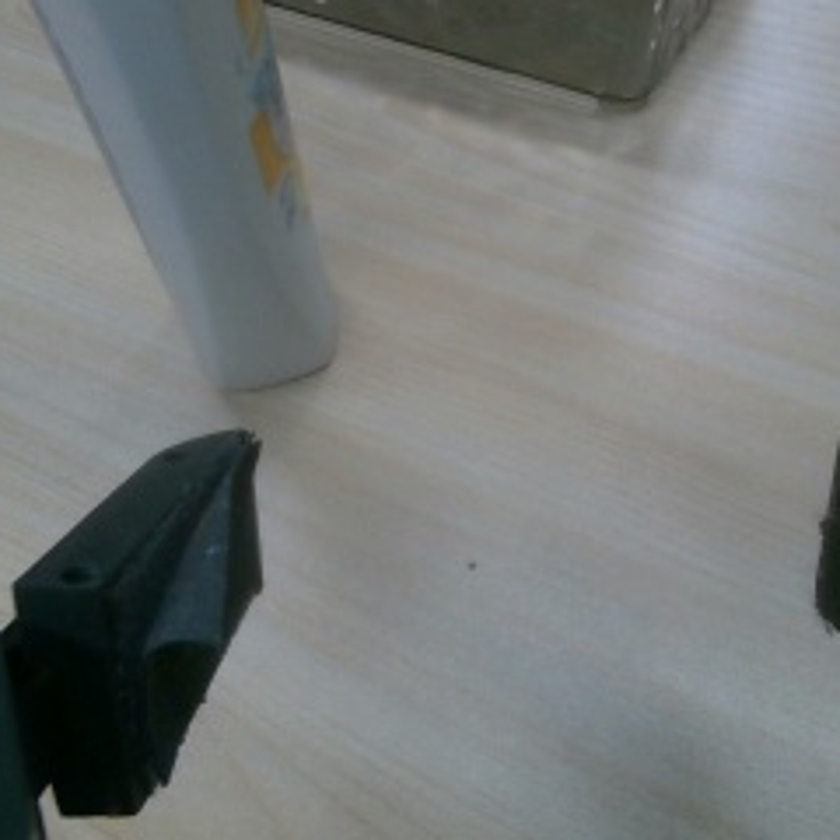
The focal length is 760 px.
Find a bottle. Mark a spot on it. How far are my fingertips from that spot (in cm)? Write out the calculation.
Where the fingertips would meet: at (527, 464), depth ≈ 11.2 cm
Bottle: at (166, 61), depth ≈ 10.9 cm
Forward = object depth − fingertip depth = 10.9 − 11.2 = -0.3 cm
Right of the fingertips ≈ -5.2 cm
Down from the fingertips ≈ -5.8 cm
Straight-line distance = √(forward² + right² + down²) = √((-0.3)² + (-5.2)² + (-5.8)²) = 7.8 cm
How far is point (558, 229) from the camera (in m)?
0.206
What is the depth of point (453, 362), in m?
0.181
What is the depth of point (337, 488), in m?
0.162
